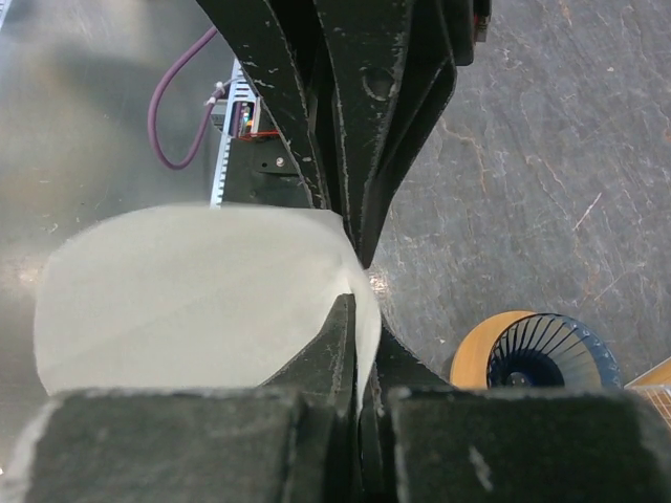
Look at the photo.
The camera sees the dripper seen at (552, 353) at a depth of 34.8cm.
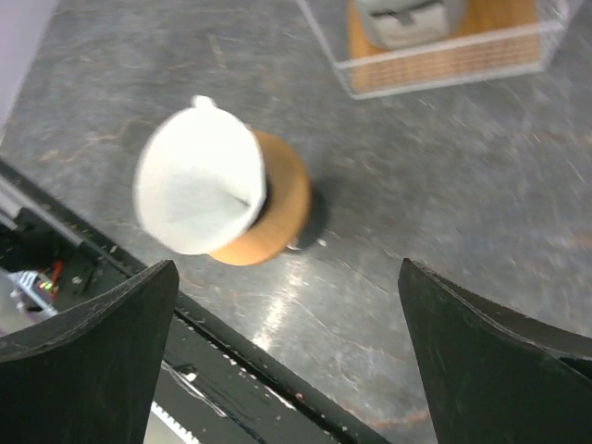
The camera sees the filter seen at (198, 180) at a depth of 33.3cm.
